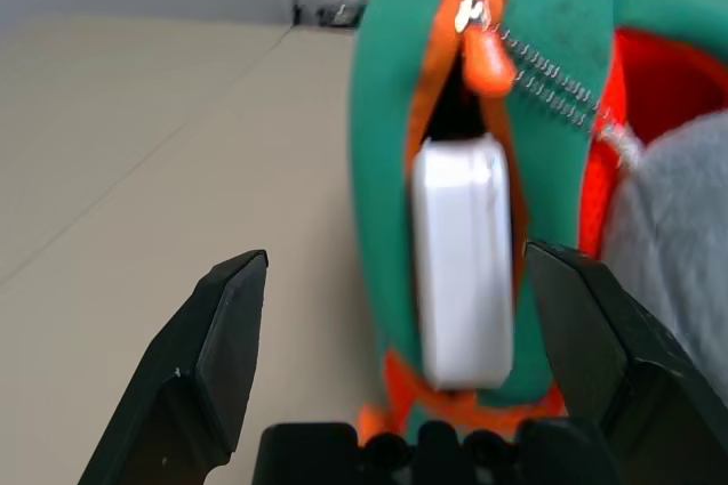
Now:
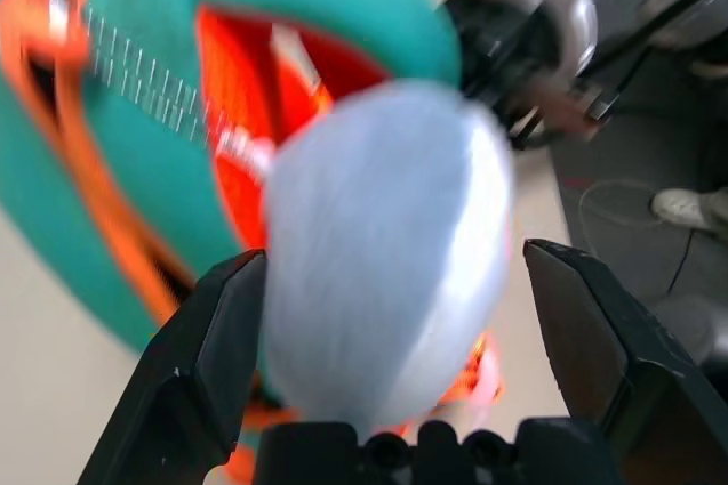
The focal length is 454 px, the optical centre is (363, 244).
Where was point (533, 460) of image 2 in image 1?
on the gripper
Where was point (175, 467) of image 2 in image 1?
on the gripper
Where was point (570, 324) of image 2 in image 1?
on the gripper
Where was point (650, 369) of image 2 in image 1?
on the gripper
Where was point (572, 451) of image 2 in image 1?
on the gripper
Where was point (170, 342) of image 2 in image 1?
on the gripper
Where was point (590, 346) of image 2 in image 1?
on the gripper
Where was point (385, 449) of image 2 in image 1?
on the gripper
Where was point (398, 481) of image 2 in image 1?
on the gripper
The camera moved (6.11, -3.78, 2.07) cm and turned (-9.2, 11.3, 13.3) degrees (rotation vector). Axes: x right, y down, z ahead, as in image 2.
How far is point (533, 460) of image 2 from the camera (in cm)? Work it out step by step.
In image 1: it moves with the camera, so can't triangulate
Estimated depth ≈ 6.1 cm
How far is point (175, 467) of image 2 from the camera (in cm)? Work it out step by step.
In image 1: it moves with the camera, so can't triangulate
Estimated depth ≈ 7.8 cm
